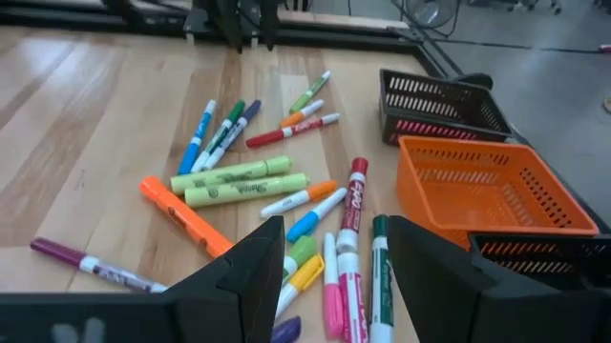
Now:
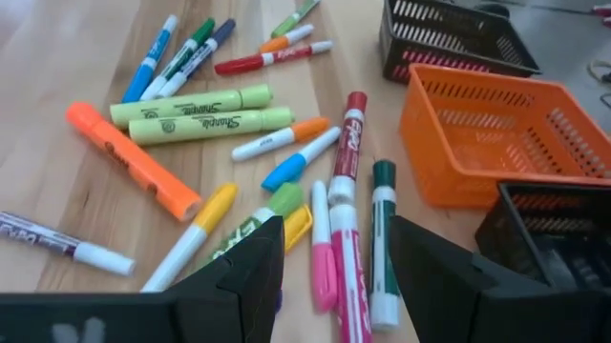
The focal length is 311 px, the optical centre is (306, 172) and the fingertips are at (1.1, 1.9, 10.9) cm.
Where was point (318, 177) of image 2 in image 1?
[328, 230]
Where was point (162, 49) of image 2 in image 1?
[205, 128]
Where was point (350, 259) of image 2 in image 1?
[353, 296]
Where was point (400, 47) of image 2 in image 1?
[393, 119]
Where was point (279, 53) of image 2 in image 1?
[296, 127]
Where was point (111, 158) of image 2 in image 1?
[172, 219]
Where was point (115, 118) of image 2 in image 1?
[174, 188]
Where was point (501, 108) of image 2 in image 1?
[481, 167]
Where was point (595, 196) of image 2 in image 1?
[557, 243]
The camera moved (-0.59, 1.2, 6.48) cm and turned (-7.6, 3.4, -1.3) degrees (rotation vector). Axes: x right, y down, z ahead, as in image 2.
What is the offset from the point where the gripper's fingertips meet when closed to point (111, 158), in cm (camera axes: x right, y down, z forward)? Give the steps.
Same point in image 1: (172, 219)
Lens distortion: small
Corrected for the turn = (172, 219) rotated by (7.6, -3.4, 1.3) degrees = (150, 175)
Parallax in x = 150 - 111 = 39 px
Pixels from centre = 150 - 306 = -156 px
Depth = (focal length · move right - pixels from centre · move ahead) / parallax = (311 · (-0.59) - (-156) · 6.48) / 39 = (-183.49 - (-1010.88)) / 39 = 827.39 / 39 = 21.2 cm
Right of the camera = (x - centre x) · depth / focal length = (111 - 306) · 21.2 / 311 = -13.3 cm
Down from the camera = (y - centre y) · depth / focal length = (158 - 172) · 21.2 / 311 = -1.0 cm
From the fingertips = (right, down, depth) - fingertips = (-13.3, -1.0, 21.2) - (1.1, 1.9, 10.9) = (-14.4, -2.9, 10.3) cm
Would closing now pinch that exact spot? no
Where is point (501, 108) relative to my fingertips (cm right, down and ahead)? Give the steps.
Same point in image 1: (481, 167)
Lens distortion: small
Corrected for the turn = (481, 167) rotated by (7.6, -3.4, 1.3) degrees = (460, 130)
Parallax in x = 460 - 501 = -41 px
Pixels from centre = 460 - 306 = 154 px
Depth = (focal length · move right - pixels from centre · move ahead) / parallax = (311 · (-0.59) - 154 · 6.48) / (-41) = (-183.49 - 997.92) / (-41) = -1181.41 / (-41) = 28.8 cm
Right of the camera ≈ 18.3 cm
Down from the camera ≈ -6.1 cm
From the fingertips = (right, down, depth) - fingertips = (18.3, -6.1, 28.8) - (1.1, 1.9, 10.9) = (17.2, -8.0, 17.9) cm
Would closing now pinch that exact spot? no
